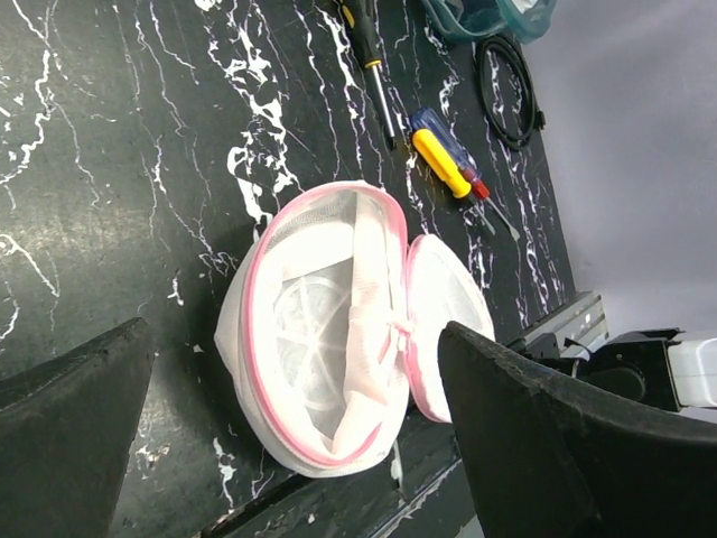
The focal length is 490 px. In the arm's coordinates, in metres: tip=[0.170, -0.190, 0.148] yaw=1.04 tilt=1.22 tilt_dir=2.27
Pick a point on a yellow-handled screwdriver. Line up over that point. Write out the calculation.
Yellow-handled screwdriver: at (364, 49)
Going straight down, the gripper lands at: (118, 348)
Error right in the image ≈ 0.182 m
Error up in the image ≈ 0.257 m
Image right, in the arm's axes = (cos(yaw), sin(yaw)) = (cos(1.04), sin(1.04)) = (0.506, 0.862)
Image up, in the arm's axes = (-sin(yaw), cos(yaw)) = (-0.862, 0.506)
Move = error right × image right + error up × image up = 0.182 × (0.506, 0.862) + 0.257 × (-0.862, 0.506) = (-0.129, 0.287) m
New position = tip + move = (0.170, -0.190) + (-0.129, 0.287) = (0.041, 0.097) m
Distance to move = √((-0.129)² + 0.287²) = 0.315 m
Lined up already (within 0.02 m)? 0.315 ≥ 0.02, so no
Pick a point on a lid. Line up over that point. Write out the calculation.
Lid: at (444, 294)
Going straight down, the gripper lands at: (118, 348)
Error right in the image ≈ 0.294 m
Error up in the image ≈ 0.061 m
Image right, in the arm's axes = (cos(yaw), sin(yaw)) = (cos(1.04), sin(1.04)) = (0.506, 0.862)
Image up, in the arm's axes = (-sin(yaw), cos(yaw)) = (-0.862, 0.506)
Move = error right × image right + error up × image up = 0.294 × (0.506, 0.862) + 0.061 × (-0.862, 0.506) = (0.096, 0.284) m
New position = tip + move = (0.170, -0.190) + (0.096, 0.284) = (0.266, 0.094) m
Distance to move = √(0.096² + 0.284²) = 0.300 m
Lined up already (within 0.02 m)? 0.300 ≥ 0.02, so no
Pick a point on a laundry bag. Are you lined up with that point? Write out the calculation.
Laundry bag: at (344, 299)
Going straight down, the gripper lands at: (118, 348)
Error right in the image ≈ 0.161 m
Error up in the image ≈ 0.042 m
Image right, in the arm's axes = (cos(yaw), sin(yaw)) = (cos(1.04), sin(1.04)) = (0.506, 0.862)
Image up, in the arm's axes = (-sin(yaw), cos(yaw)) = (-0.862, 0.506)
Move = error right × image right + error up × image up = 0.161 × (0.506, 0.862) + 0.042 × (-0.862, 0.506) = (0.045, 0.160) m
New position = tip + move = (0.170, -0.190) + (0.045, 0.160) = (0.215, -0.030) m
Distance to move = √(0.045² + 0.160²) = 0.166 m
Lined up (within 0.02 m)? 0.166 ≥ 0.02, so no
